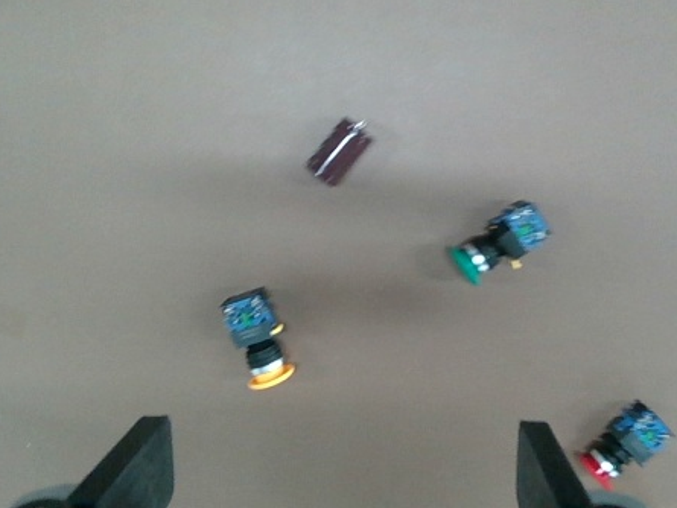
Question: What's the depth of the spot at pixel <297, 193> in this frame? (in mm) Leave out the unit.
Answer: 496

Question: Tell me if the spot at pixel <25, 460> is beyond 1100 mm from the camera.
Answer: nope

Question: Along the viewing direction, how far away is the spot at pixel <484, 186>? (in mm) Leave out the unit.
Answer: 487

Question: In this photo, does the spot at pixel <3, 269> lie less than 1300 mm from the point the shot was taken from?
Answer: yep

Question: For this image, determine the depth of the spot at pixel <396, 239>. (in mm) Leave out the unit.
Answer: 501

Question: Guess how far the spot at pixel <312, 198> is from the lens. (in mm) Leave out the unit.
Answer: 496

